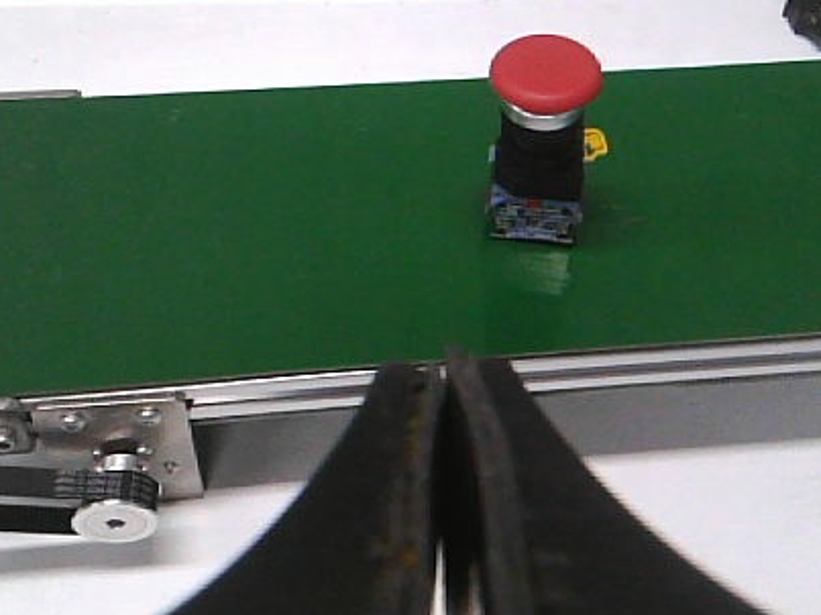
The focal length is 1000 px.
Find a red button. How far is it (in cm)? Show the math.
Position in the image: (546, 74)
Edges: (491, 74), (601, 74)
Size in pixels = 601 - 491 = 110 px
Real size: about 3.7 cm
Depth = focal length * real size / size in pixels = 1000 * 3.7 / 110 = 33.6 cm
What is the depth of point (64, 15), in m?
0.57
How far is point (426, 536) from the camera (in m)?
0.08
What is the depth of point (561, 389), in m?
0.36
